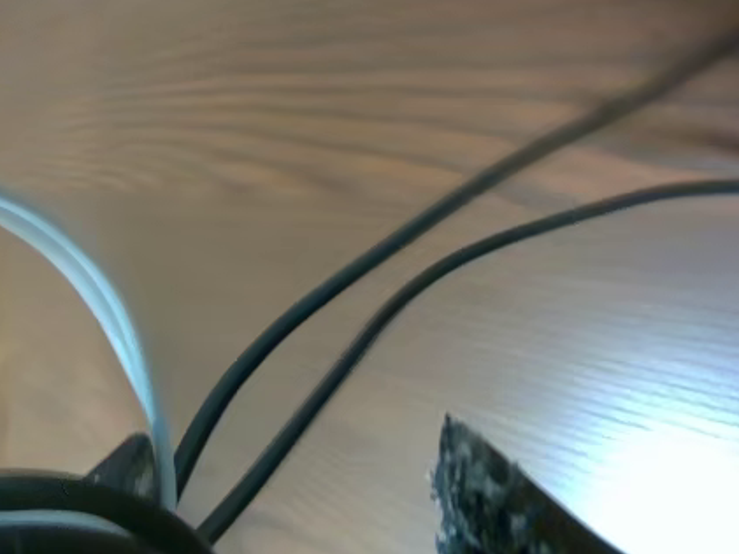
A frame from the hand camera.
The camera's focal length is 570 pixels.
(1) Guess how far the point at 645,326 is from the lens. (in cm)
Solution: Maybe 18.7 cm.
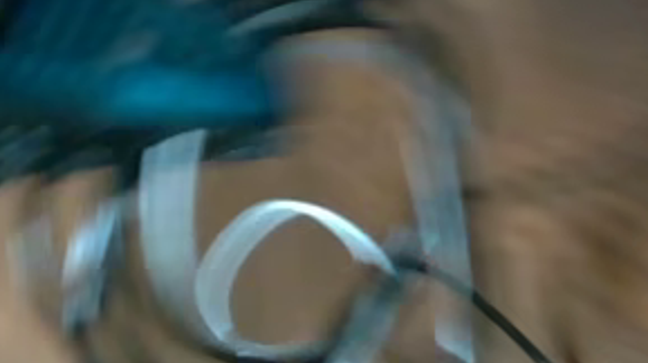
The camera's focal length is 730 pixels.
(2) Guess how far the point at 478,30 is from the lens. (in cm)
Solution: Maybe 39.3 cm.
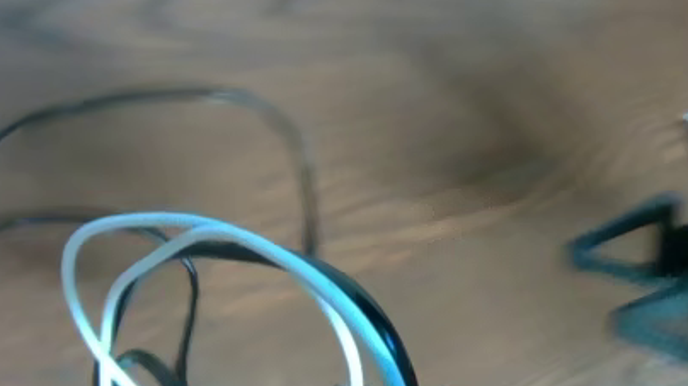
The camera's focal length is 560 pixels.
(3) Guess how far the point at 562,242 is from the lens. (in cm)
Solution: Maybe 54.2 cm.
